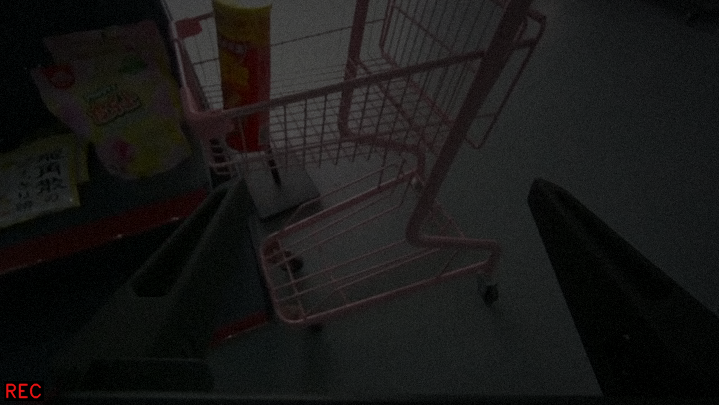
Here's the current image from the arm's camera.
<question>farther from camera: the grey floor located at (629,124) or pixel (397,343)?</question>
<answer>grey floor located at (629,124)</answer>
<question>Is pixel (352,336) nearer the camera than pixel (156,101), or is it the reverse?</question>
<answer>pixel (156,101)</answer>
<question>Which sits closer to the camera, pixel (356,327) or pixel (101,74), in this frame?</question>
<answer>pixel (101,74)</answer>
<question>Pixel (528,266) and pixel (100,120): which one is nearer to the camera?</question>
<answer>pixel (100,120)</answer>
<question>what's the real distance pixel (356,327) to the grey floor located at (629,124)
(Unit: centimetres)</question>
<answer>147.4</answer>
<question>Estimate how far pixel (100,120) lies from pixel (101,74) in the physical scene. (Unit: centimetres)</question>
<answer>7.1</answer>
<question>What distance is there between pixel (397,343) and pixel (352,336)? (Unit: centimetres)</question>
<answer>12.2</answer>
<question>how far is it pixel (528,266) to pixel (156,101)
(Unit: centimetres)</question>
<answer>107.4</answer>
